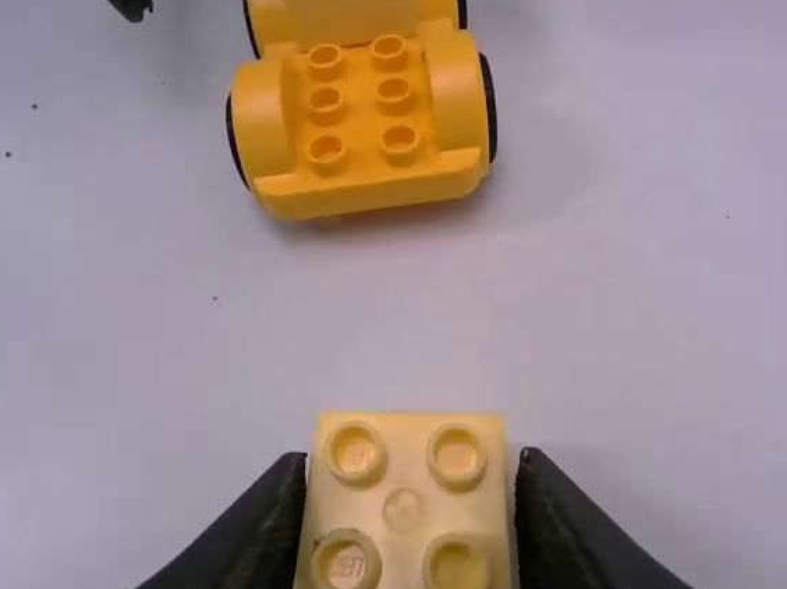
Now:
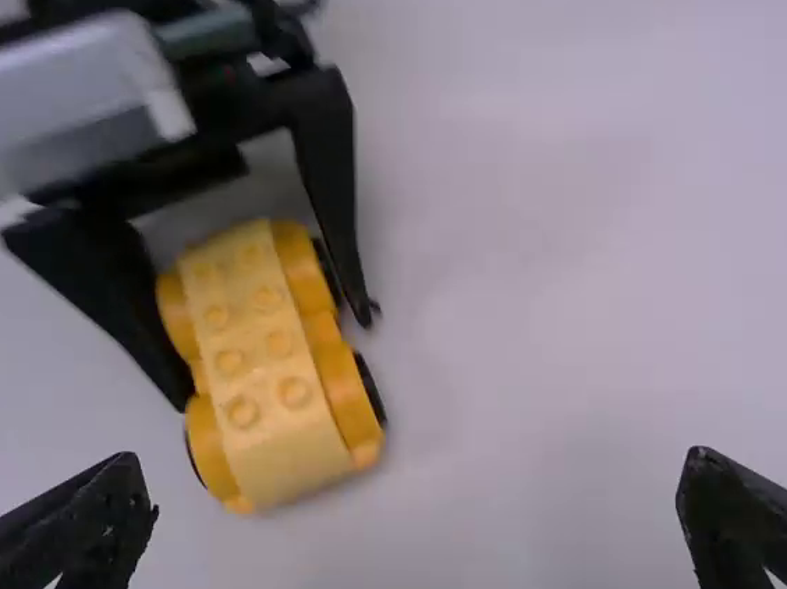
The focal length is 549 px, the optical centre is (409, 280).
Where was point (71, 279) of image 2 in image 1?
out of view
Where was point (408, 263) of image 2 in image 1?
[565, 40]
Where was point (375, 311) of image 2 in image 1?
moved
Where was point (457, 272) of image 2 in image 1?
[629, 55]
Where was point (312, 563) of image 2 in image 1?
[352, 324]
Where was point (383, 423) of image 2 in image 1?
[495, 171]
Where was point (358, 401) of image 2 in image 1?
[474, 94]
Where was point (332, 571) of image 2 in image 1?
[375, 340]
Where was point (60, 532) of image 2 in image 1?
on the gripper
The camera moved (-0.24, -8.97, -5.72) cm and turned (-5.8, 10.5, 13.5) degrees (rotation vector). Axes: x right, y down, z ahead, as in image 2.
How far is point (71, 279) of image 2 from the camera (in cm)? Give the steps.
In image 1: out of view, so can't triangulate
Depth by eye ≈ 16.2 cm
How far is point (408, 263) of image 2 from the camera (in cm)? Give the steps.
In image 1: (565, 40)
Lens distortion: small
Without the rotation = (565, 40) rotated by (5.8, -10.5, -13.5) degrees = (399, -41)
Shift in y = -41 - 263 = -304 px
Pixels from centre = -41 - 280 = -321 px
Depth = (focal length * move down - pixels from centre * move ahead) / shift = (549 * (-8.97) - (-321) * (-5.72)) / (-304) = (-4924.53 - 1836.12) / (-304) = -6760.65 / (-304) = 22.2 cm
